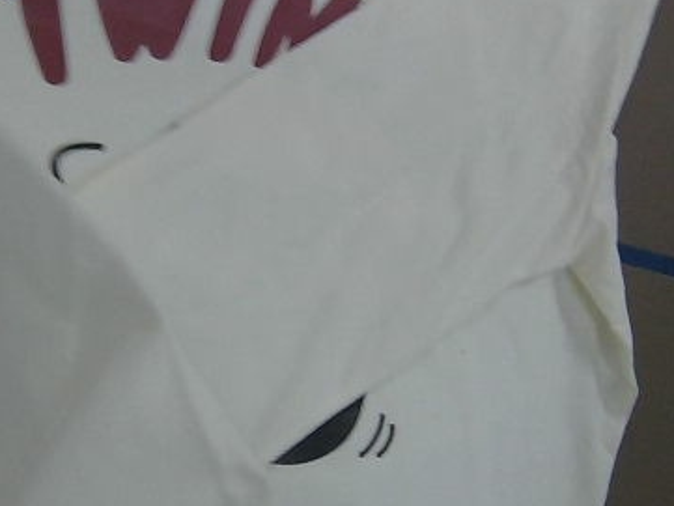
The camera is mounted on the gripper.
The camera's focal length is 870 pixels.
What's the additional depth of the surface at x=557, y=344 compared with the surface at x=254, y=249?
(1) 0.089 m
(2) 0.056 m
(1) 0.089 m
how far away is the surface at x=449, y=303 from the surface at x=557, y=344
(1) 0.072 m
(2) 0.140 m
(1) 0.072 m
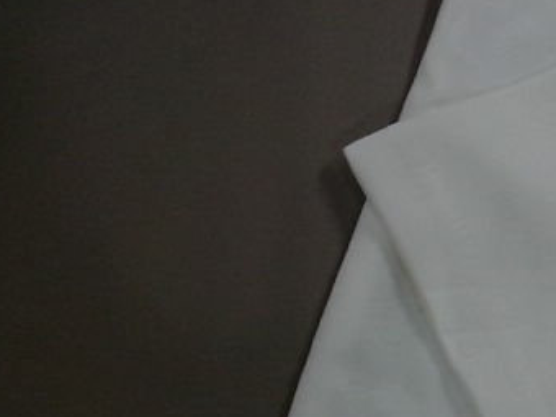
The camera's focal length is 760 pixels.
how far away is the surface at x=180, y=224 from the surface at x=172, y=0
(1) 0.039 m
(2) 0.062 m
(2) 0.062 m
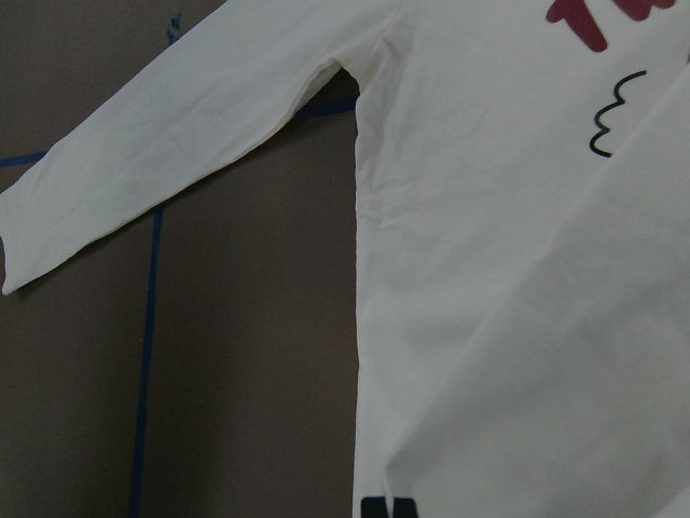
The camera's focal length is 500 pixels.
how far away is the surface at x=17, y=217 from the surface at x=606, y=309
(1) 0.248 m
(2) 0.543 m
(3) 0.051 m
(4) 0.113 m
(2) 0.543 m
